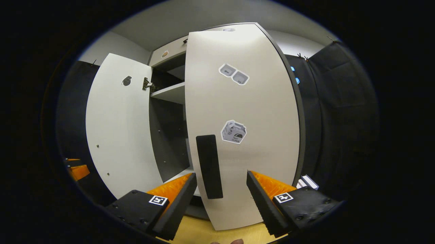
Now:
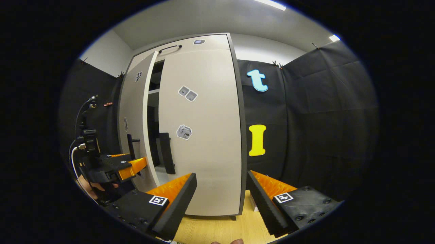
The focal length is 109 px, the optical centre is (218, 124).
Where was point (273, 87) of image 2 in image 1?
[303, 80]
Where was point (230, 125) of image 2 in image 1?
[289, 120]
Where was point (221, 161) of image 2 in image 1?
[277, 164]
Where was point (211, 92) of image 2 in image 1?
[263, 79]
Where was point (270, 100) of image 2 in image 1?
[303, 93]
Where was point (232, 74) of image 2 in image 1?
[280, 61]
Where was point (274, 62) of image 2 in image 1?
[299, 55]
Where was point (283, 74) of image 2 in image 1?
[310, 66]
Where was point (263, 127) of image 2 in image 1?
hidden
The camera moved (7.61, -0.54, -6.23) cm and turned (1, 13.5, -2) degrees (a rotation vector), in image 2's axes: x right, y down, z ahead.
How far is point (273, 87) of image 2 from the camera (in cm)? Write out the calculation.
Same point in image 1: (303, 80)
Lens distortion: too large to triangulate
Depth ≈ 89.0 cm
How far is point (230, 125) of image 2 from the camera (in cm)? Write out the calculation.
Same point in image 1: (289, 120)
Lens distortion: too large to triangulate
Depth ≈ 30.3 cm
